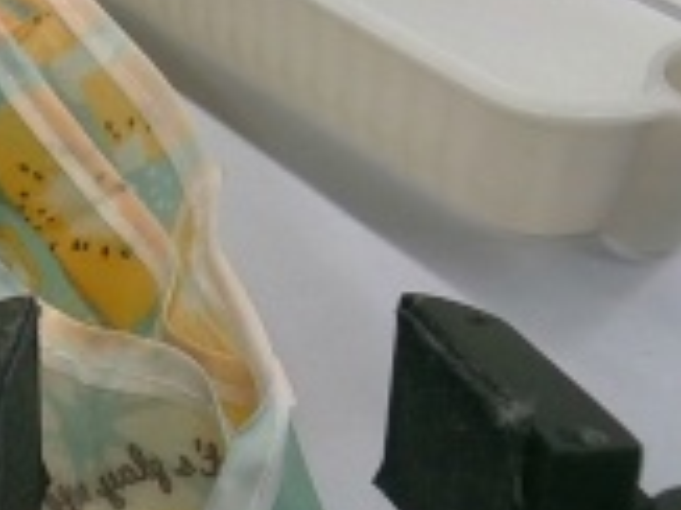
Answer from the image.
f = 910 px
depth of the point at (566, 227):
17.5 cm
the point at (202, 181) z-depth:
14.7 cm
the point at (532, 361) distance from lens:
9.0 cm
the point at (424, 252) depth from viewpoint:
18.0 cm
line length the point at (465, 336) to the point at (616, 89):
11.7 cm
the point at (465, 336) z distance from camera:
9.5 cm
